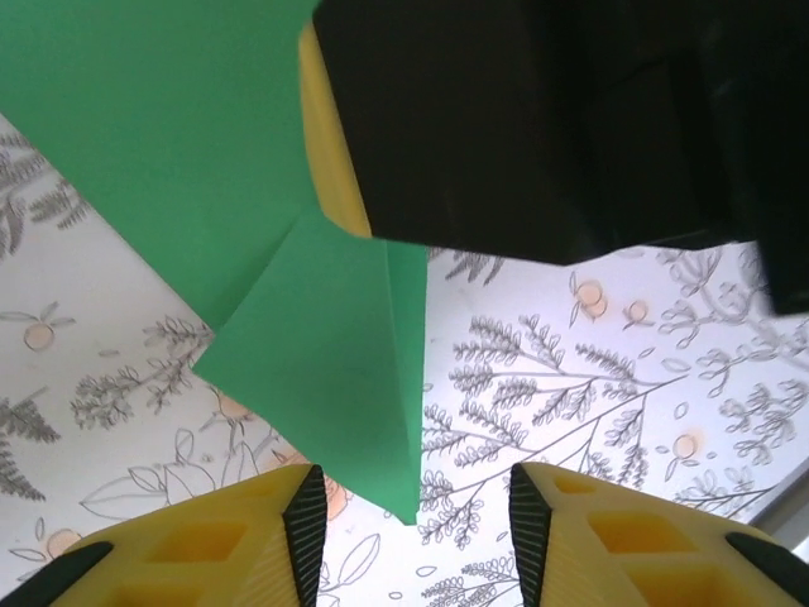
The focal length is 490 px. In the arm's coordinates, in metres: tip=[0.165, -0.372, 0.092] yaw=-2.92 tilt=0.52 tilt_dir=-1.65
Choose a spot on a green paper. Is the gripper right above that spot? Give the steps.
Green paper: pixel (319, 369)
Where the gripper would land: (382, 418)
Gap right in the image ≈ -0.020 m
Gap up in the image ≈ 0.017 m
Image right, in the arm's axes = (cos(yaw), sin(yaw)) = (cos(-2.92), sin(-2.92)) = (-0.976, -0.220)
Image up, in the arm's axes = (-sin(yaw), cos(yaw)) = (0.220, -0.976)
Move = gap right × image right + gap up × image up = -0.020 × (-0.976, -0.220) + 0.017 × (0.220, -0.976) = (0.023, -0.012) m
New position = tip + move = (0.165, -0.372) + (0.023, -0.012) = (0.188, -0.384) m
Length of the move = √(0.023² + (-0.012)²) = 0.026 m
Lined up (within 0.02 m)? 0.026 ≥ 0.02, so no
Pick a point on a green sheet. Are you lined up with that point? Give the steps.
Green sheet: pixel (161, 104)
Where the gripper would land: (382, 418)
Gap right in the image ≈ -0.070 m
Gap up in the image ≈ 0.103 m
Image right, in the arm's axes = (cos(yaw), sin(yaw)) = (cos(-2.92), sin(-2.92)) = (-0.976, -0.220)
Image up, in the arm's axes = (-sin(yaw), cos(yaw)) = (0.220, -0.976)
Move = gap right × image right + gap up × image up = -0.070 × (-0.976, -0.220) + 0.103 × (0.220, -0.976) = (0.091, -0.085) m
New position = tip + move = (0.165, -0.372) + (0.091, -0.085) = (0.256, -0.457) m
Length of the move = √(0.091² + (-0.085)²) = 0.125 m
Lined up (within 0.02 m)? 0.125 ≥ 0.02, so no
